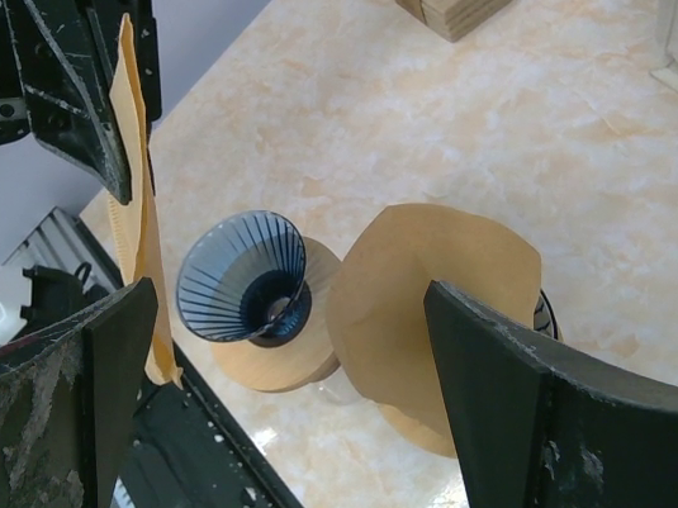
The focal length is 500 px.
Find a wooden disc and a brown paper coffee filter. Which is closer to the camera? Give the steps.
Wooden disc: pixel (293, 365), depth: about 34.0 cm
Brown paper coffee filter: pixel (417, 245), depth: about 26.5 cm
Depths: 26.5 < 34.0
Answer: brown paper coffee filter
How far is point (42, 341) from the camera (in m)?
0.095
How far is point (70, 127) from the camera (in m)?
0.207
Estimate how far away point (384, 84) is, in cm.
62.1
